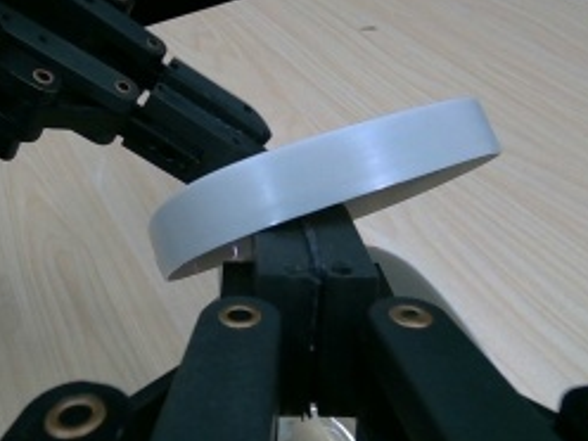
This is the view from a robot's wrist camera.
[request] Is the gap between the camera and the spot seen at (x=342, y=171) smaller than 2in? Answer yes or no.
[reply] No.
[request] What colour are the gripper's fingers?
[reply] Black.
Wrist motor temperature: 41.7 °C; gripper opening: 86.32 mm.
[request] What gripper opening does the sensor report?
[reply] 86.32 mm.
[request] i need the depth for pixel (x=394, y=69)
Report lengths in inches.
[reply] It's about 16.2in away.
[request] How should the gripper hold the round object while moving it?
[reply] Firmly but gently, without squeezing too hard.
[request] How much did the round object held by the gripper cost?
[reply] The photo can't show what it cost.
